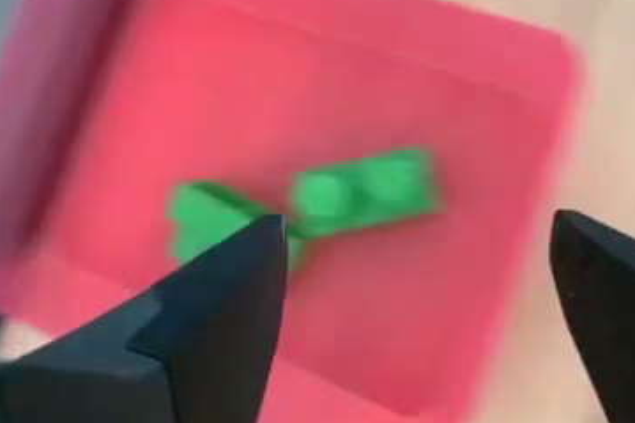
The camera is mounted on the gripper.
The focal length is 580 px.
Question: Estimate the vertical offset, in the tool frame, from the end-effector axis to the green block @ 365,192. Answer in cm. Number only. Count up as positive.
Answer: -5.5

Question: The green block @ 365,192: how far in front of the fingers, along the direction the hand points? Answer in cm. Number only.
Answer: 14.0

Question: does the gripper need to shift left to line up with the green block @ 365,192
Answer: yes

